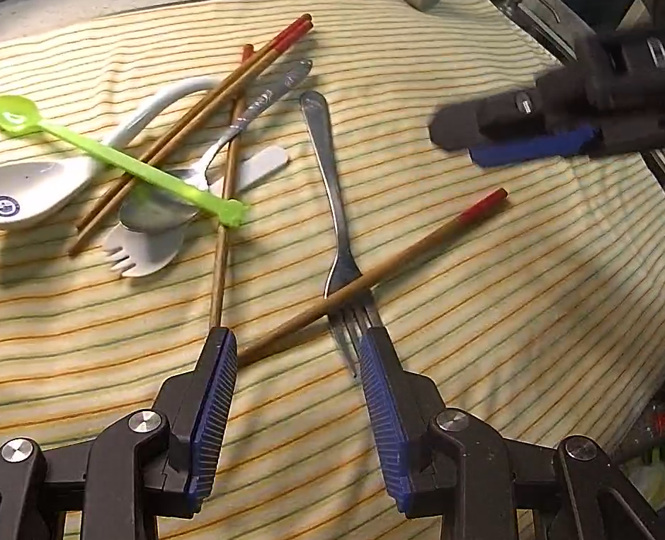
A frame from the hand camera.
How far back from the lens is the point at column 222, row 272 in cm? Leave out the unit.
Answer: 18
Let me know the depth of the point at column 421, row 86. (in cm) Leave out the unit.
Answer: 29
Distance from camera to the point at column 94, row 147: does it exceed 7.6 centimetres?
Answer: yes
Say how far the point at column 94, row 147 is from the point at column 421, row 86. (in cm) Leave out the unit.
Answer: 22
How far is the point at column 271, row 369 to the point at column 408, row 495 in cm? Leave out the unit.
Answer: 11
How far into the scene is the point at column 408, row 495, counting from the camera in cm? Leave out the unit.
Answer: 7
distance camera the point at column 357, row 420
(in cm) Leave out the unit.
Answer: 17
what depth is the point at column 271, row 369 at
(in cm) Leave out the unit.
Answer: 17
